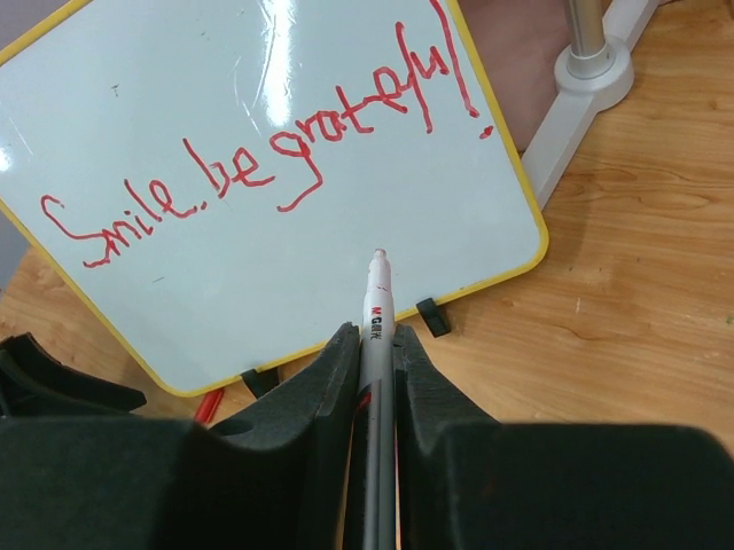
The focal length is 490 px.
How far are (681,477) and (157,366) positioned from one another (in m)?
0.45

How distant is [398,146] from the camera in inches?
12.29

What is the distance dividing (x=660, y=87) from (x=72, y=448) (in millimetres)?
447

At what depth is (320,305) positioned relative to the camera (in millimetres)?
378

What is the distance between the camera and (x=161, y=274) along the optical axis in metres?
0.38

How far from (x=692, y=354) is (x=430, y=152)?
209mm

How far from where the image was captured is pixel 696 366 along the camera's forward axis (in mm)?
295

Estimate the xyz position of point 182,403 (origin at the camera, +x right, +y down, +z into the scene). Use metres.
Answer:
(-0.175, 0.123, 0.482)

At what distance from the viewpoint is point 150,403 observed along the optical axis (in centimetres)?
50.3

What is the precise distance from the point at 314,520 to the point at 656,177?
0.37 m

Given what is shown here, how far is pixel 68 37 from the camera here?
12.13 inches

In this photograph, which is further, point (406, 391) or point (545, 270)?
point (545, 270)

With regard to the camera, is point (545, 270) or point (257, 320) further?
point (257, 320)

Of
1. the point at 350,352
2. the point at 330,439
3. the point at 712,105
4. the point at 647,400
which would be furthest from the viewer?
the point at 712,105

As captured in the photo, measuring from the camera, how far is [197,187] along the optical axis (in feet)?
1.13

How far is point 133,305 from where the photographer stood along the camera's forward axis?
1.318ft

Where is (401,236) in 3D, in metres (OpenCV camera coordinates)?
(0.025, -0.027, 0.342)

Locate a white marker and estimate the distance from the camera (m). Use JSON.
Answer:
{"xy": [376, 314], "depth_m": 0.148}
